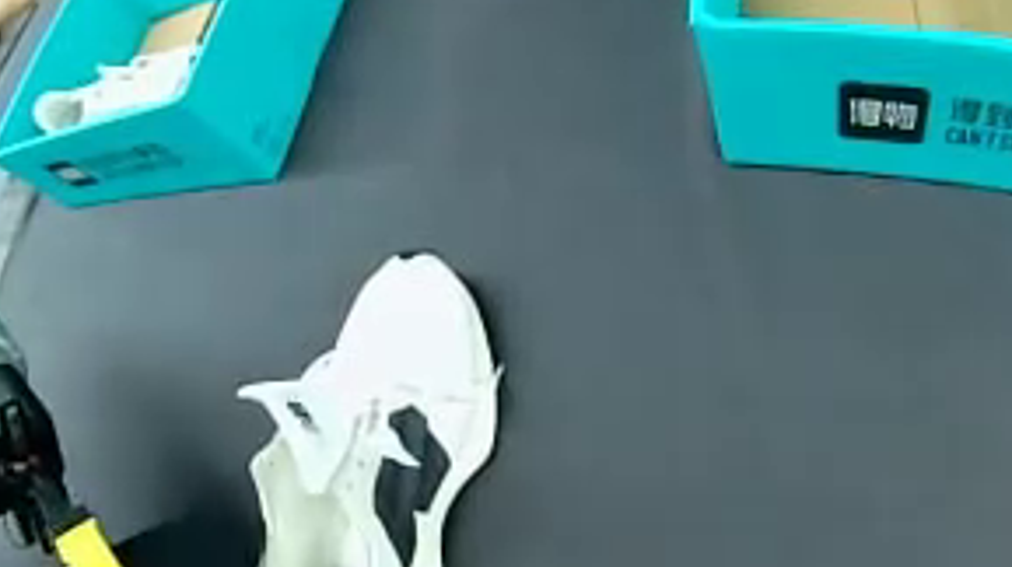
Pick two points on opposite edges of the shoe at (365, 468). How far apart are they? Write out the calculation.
True size ≈ 15.1 cm
Endpoints: (251, 470), (486, 467)
Size in pixels = √((486 - 251)² + (470 - 467)²) = 235 px
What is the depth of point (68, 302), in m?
0.770
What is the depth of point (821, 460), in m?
0.390
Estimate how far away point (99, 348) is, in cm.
71.3
